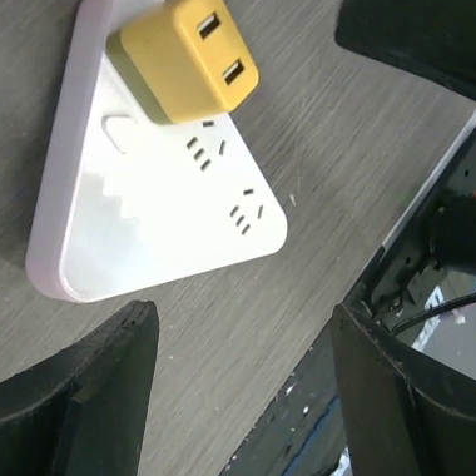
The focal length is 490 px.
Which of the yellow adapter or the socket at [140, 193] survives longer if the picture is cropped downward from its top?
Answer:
The socket.
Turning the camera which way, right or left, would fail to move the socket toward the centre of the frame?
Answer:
Right.
